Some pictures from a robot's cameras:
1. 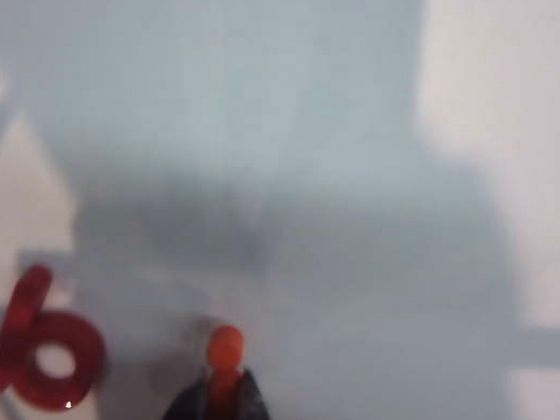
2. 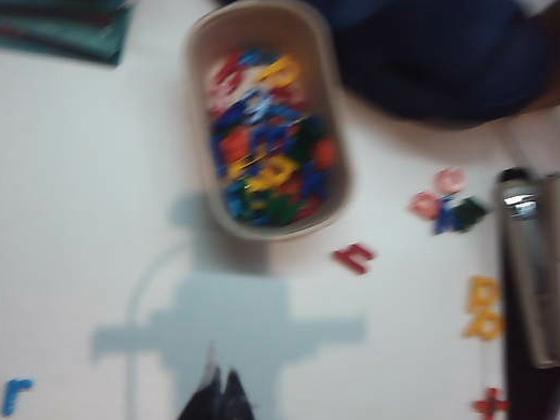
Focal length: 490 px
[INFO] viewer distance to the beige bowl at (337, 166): 39.4 cm
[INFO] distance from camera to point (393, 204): 44.5 cm
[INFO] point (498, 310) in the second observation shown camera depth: 44.1 cm
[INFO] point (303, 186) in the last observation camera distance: 40.3 cm
